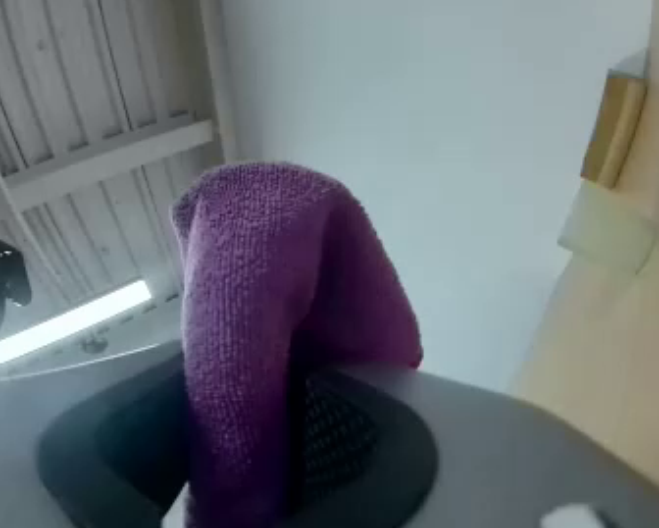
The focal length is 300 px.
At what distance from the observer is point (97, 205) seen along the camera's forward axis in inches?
61.10

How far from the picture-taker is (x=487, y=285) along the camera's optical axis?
1073mm

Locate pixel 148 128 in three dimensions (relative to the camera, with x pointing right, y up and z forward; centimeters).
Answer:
(-111.1, 82.2, 147.1)

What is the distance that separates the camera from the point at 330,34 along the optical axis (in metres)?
0.884

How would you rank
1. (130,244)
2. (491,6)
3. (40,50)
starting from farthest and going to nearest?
(130,244)
(40,50)
(491,6)

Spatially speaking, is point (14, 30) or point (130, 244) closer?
point (14, 30)

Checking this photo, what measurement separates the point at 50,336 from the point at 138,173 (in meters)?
1.214

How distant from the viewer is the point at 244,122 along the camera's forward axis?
1546 millimetres

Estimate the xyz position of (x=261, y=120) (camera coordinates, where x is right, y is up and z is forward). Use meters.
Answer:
(-0.339, 0.760, 1.425)

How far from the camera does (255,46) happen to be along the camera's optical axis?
1.136 m

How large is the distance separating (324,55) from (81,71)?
1388 mm

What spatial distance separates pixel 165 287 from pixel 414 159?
7.535 feet

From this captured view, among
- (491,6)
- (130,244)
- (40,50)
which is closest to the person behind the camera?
(491,6)

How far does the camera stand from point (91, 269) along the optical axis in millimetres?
1771

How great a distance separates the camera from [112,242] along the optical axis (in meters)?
1.787

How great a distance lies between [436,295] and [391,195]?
0.458 metres

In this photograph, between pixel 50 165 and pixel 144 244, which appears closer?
pixel 50 165

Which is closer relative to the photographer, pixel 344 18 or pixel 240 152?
pixel 344 18

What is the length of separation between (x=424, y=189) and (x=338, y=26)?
0.654m

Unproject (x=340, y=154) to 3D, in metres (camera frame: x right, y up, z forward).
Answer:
(0.058, 0.456, 1.207)

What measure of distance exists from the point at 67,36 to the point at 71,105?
40.6 cm

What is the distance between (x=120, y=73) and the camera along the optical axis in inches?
46.98

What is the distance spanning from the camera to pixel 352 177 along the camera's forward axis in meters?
1.242
